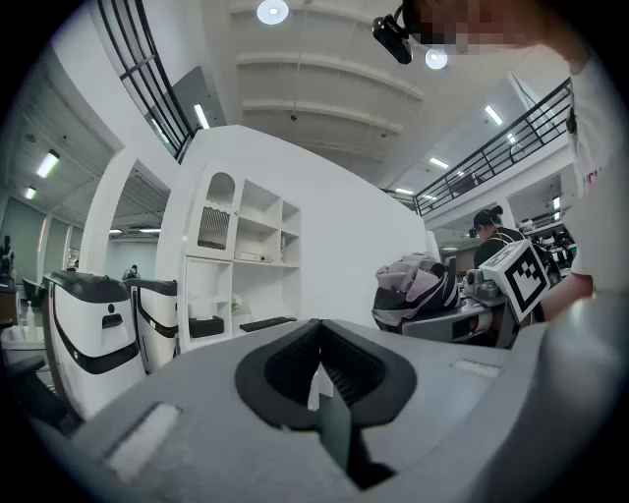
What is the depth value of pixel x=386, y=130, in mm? I'd estimate 4086 millimeters.
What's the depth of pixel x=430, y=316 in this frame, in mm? Depth: 129 millimeters.
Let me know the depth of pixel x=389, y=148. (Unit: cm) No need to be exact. Its depth is about 481 centimeters.
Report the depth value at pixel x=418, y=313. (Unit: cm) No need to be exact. Somewhere near 14 centimeters.
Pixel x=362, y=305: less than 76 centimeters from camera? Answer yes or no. no
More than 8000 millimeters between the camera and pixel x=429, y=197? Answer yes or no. no
